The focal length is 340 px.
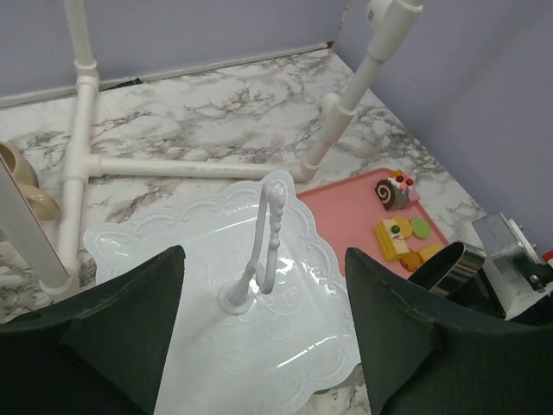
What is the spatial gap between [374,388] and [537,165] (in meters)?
0.731

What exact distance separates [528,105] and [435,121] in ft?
0.616

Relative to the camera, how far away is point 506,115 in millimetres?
658

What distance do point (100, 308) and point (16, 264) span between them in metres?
0.443

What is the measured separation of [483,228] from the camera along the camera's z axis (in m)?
0.265

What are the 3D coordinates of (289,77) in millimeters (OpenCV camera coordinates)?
(24, -308, 775)

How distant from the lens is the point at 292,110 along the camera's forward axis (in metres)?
0.719

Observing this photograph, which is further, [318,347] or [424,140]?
[424,140]

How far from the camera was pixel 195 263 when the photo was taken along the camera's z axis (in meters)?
0.220

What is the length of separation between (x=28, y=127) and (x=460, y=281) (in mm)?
618

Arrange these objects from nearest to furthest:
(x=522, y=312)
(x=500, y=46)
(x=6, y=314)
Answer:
(x=522, y=312) → (x=6, y=314) → (x=500, y=46)

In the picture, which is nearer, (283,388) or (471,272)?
(283,388)

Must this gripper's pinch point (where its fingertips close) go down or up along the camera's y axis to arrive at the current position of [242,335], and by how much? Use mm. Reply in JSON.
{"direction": "down", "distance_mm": 55}

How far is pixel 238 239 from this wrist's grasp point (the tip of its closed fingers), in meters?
0.091

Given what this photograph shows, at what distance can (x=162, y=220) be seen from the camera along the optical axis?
22.9 cm

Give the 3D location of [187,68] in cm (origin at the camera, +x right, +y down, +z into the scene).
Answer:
(-18.8, -29.3, 69.2)

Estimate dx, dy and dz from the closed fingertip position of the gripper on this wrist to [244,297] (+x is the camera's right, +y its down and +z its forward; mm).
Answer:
(-15, 35, 63)

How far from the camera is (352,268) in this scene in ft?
0.438

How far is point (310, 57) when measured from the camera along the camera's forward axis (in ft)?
2.763

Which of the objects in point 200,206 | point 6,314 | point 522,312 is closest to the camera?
point 200,206

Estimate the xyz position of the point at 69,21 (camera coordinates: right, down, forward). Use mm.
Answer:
(-307, -279, 490)

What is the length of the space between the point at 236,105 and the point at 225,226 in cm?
49.4

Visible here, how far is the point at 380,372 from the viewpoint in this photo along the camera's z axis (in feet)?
0.321

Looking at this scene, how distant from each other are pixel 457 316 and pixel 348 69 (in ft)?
2.915

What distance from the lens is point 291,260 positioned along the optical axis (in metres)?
0.237

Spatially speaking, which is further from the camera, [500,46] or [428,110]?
[428,110]

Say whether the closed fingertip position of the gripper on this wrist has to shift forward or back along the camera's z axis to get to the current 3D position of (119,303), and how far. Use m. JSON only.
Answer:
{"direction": "back", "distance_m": 0.061}
